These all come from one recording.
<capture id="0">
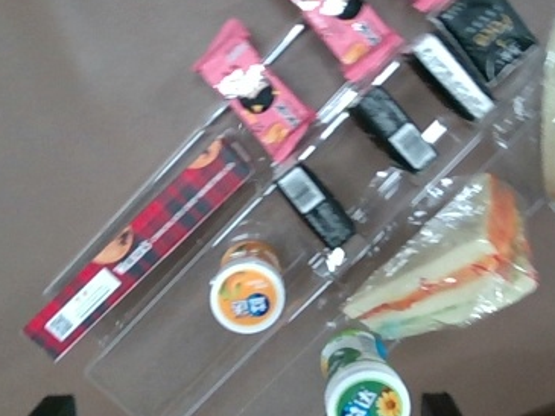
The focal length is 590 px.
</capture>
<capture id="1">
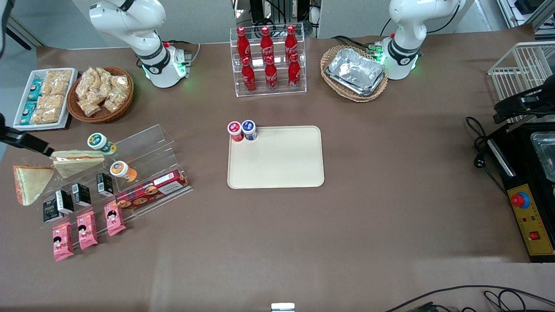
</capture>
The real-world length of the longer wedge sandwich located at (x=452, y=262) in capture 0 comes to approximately 5.2 inches.
